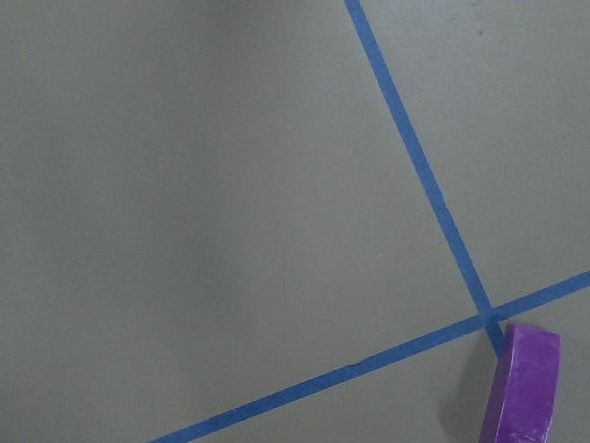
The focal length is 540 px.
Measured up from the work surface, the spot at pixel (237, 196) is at 0 mm.
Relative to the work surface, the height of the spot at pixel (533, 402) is 36 mm.
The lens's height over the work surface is 378 mm.
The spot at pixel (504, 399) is 36 mm above the work surface.
